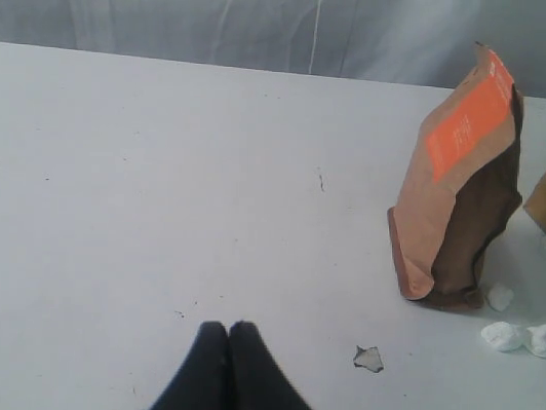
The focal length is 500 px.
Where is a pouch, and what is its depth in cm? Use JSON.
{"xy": [454, 195], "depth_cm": 33.7}
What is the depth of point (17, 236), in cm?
42.9
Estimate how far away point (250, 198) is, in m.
0.495
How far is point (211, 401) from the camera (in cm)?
8.3
